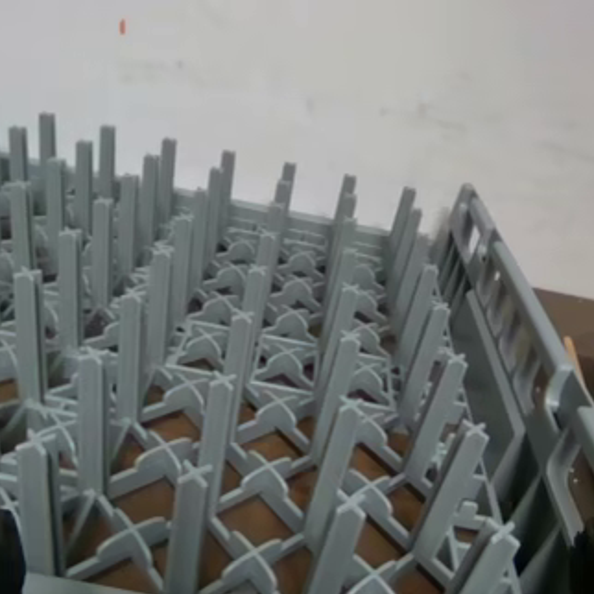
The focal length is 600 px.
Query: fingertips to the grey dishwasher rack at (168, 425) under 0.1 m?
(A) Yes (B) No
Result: (B)
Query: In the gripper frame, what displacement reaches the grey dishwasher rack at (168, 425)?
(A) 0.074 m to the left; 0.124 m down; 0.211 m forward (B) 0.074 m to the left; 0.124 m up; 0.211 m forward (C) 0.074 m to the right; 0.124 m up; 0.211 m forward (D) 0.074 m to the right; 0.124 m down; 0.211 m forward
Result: (A)
